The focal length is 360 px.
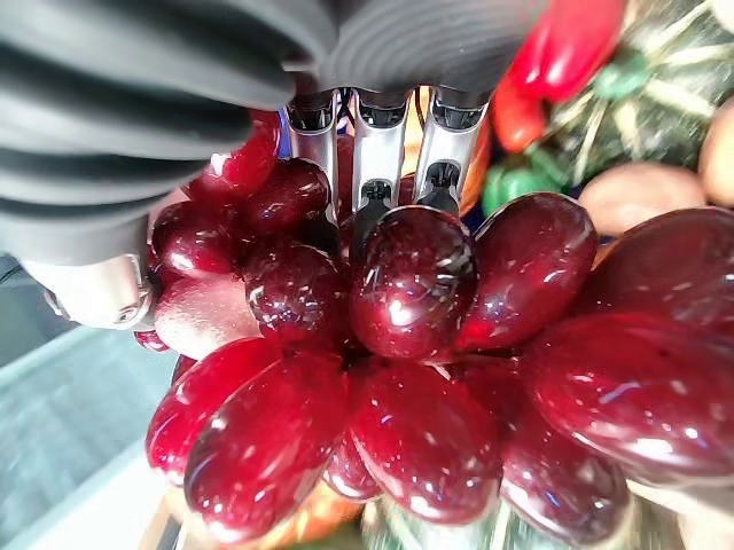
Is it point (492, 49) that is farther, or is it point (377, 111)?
point (377, 111)

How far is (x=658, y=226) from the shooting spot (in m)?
0.07

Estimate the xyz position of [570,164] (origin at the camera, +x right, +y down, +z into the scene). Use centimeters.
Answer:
(23.5, -13.5, 39.3)

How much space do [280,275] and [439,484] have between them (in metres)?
0.05

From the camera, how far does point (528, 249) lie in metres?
0.07

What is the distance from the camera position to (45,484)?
2.321 feet

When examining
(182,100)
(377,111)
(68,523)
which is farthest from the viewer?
(68,523)

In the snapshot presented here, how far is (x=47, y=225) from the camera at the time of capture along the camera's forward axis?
0.209ft

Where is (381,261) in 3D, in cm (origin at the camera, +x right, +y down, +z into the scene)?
(0.6, -0.5, 6.7)

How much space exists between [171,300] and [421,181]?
85mm

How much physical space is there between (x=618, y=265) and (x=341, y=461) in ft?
0.22

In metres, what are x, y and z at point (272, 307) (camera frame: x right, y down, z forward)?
(-0.016, 0.004, 0.075)

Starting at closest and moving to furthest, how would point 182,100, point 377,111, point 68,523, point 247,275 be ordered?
point 182,100 → point 247,275 → point 377,111 → point 68,523

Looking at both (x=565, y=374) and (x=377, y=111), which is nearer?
(x=565, y=374)

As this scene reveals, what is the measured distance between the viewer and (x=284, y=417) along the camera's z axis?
0.209ft

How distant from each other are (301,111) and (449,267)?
0.237 feet

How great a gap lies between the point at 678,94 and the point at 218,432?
458 millimetres

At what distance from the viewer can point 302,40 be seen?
0.06 meters

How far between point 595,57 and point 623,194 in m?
0.13

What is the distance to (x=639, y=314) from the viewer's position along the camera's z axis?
0.199 feet

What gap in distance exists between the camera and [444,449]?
0.207 ft

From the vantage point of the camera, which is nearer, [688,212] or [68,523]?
[688,212]

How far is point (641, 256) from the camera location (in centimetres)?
6.6
